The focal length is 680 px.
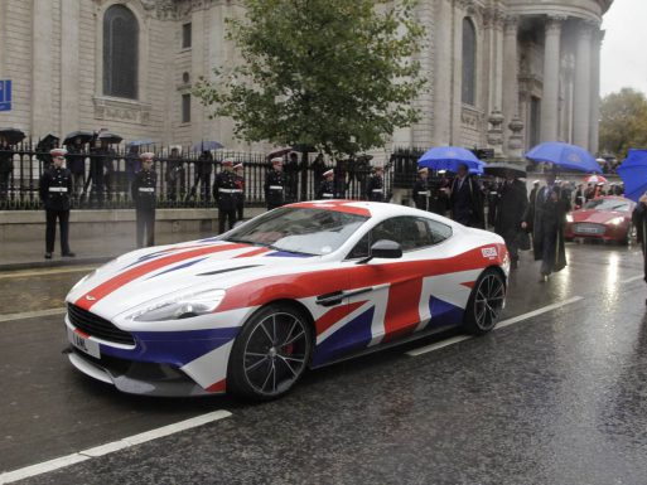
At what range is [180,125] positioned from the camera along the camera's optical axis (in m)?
36.0

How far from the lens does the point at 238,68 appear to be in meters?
18.4

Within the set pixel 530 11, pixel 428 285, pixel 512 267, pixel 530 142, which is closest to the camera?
pixel 428 285

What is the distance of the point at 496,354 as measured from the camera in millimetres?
6230

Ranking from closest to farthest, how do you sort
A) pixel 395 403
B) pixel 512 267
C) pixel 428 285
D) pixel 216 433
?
pixel 216 433 → pixel 395 403 → pixel 428 285 → pixel 512 267

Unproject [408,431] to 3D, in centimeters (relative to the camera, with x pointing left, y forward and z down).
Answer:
(-52, 419, 117)

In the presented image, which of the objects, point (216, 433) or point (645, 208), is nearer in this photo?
point (216, 433)

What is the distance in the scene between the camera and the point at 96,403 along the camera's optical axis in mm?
4439

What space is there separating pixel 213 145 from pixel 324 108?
11560mm

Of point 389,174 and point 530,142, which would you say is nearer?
point 389,174

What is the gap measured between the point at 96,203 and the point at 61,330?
9951mm

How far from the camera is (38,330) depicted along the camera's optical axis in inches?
256

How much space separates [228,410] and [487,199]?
68.5ft

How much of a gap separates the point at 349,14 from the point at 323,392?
523 inches

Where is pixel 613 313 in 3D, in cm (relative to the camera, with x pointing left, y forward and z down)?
(-361, 853, 88)

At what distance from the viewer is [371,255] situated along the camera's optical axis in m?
5.53

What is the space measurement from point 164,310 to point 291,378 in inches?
43.6

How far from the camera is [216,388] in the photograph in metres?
4.35

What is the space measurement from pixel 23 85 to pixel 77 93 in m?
2.49

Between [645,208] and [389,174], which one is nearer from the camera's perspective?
[645,208]

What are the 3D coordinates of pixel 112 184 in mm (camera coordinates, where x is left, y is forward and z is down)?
(5054, 16136, -1391)

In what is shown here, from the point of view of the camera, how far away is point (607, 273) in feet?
41.1

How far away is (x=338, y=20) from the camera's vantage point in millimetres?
16372
